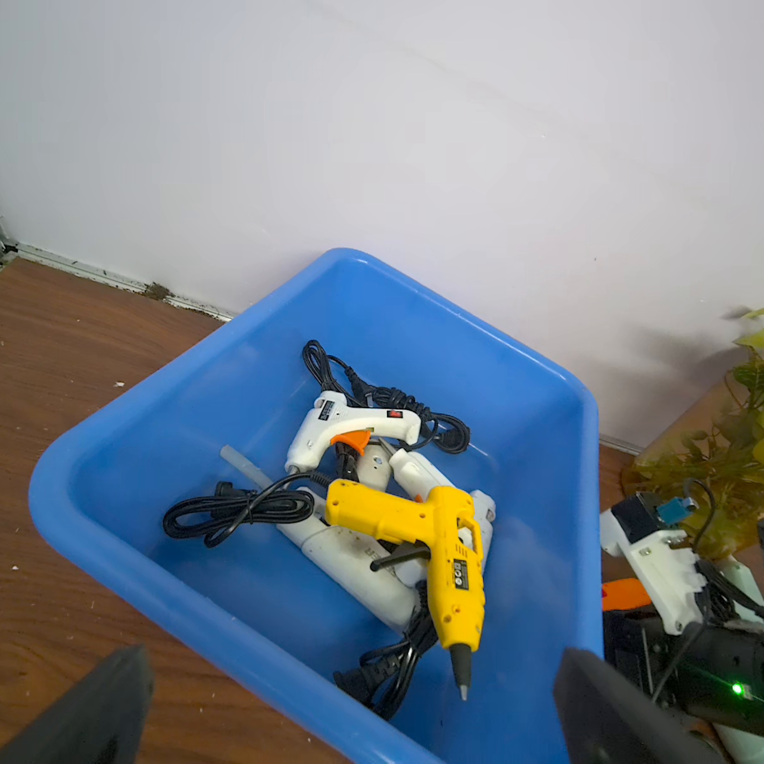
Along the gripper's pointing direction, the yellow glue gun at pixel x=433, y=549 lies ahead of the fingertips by 0.159 m.
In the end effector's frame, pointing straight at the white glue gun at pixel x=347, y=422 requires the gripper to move down.
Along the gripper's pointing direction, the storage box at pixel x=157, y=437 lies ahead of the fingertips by 0.169 m.
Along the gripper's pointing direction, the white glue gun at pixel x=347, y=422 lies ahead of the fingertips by 0.288 m.
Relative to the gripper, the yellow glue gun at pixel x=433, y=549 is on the right.
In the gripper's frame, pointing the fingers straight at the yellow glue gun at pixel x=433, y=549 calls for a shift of 0.061 m to the right and 0.121 m down.
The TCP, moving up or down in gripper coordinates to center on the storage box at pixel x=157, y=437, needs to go 0.045 m down.
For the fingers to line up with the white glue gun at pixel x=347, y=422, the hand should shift 0.003 m to the right.
